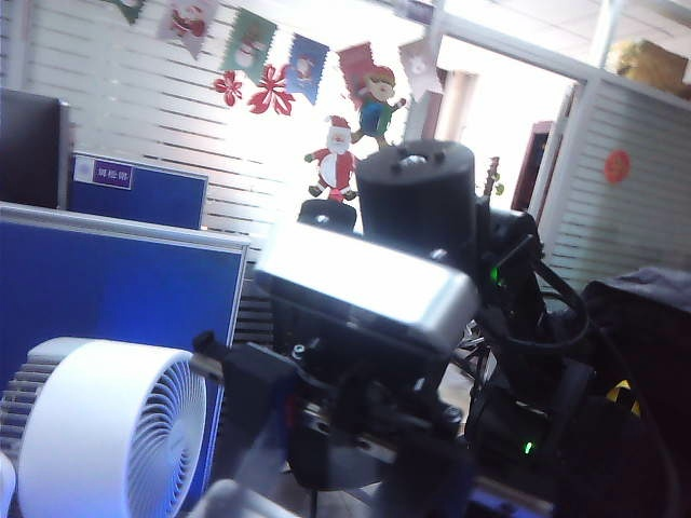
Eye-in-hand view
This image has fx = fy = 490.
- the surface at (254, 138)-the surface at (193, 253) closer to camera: The surface at (193, 253)
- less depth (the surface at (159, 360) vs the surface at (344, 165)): The surface at (159, 360)
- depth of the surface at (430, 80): 2.1 meters
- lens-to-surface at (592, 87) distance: 2.2 meters
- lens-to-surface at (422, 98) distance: 2.1 meters
